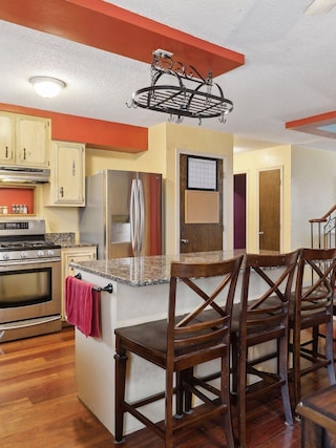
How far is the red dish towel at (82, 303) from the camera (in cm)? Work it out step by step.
Edge pixels: (84, 280), (84, 335)
Physical span ≈ 33.4 cm
Apparent span = 335 - 280 = 55 px
Focal length ≈ 360 px
Depth = focal length * physical span / apparent span = 360 * 33.4 / 55 = 218.6 cm
